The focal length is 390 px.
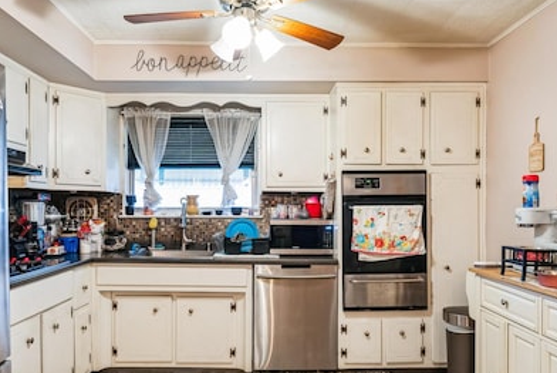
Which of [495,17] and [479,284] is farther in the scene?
[495,17]

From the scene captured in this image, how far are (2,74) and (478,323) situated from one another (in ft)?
8.36

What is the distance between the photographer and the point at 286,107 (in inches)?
132

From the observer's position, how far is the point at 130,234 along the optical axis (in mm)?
3512

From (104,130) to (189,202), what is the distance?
94cm

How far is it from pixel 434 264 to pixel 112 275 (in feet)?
8.10

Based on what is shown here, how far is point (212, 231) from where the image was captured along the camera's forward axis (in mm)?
3510

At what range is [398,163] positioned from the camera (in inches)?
119

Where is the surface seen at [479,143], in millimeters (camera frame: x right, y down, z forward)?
(1558, -328, 3066)

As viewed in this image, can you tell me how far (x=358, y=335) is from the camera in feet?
9.68

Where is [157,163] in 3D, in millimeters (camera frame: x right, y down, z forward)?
(-1125, -209, 3584)

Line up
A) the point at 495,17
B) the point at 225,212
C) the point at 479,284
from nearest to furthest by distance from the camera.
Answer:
the point at 479,284 → the point at 495,17 → the point at 225,212

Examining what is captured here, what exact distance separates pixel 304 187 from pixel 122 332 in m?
1.85

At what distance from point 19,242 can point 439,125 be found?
10.1ft

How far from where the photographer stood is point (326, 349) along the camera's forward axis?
9.58 feet

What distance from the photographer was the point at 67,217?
334 cm

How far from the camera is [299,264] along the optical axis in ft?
9.58

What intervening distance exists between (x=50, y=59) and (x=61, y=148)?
724 millimetres

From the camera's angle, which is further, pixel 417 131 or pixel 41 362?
pixel 417 131

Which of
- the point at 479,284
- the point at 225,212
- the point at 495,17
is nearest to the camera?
the point at 479,284

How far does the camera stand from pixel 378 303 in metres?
2.94

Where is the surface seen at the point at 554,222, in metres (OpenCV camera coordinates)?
(1.45, 0.19, 2.06)
